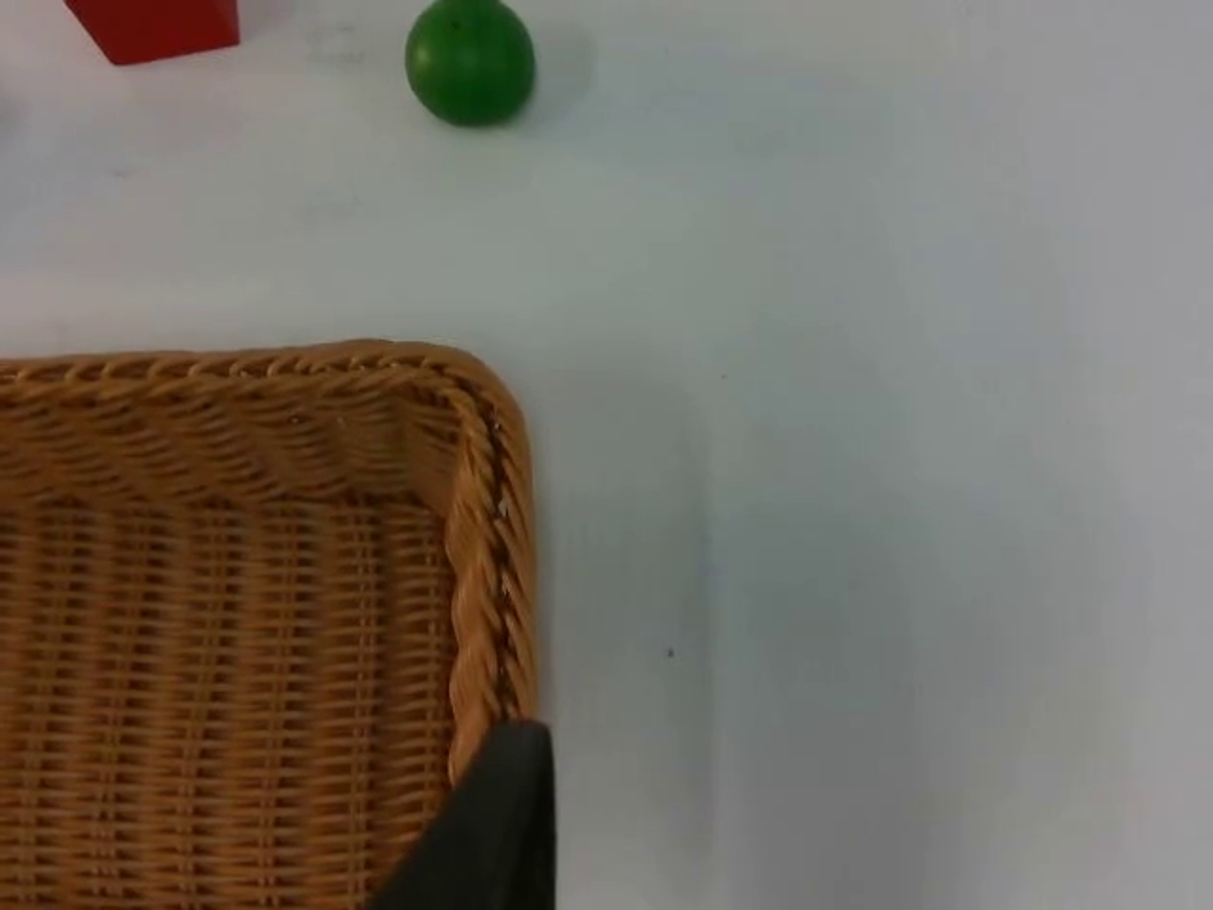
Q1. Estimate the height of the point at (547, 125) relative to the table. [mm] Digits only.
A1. 0

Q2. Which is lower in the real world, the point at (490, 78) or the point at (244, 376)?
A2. point at (490, 78)

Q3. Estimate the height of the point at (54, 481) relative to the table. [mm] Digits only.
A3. 22

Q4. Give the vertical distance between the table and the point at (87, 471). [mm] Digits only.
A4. 27

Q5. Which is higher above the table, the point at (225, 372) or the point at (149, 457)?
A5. point at (225, 372)

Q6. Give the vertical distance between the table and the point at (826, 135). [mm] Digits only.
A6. 0

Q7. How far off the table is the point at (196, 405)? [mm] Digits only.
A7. 59

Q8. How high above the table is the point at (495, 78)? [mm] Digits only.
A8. 27

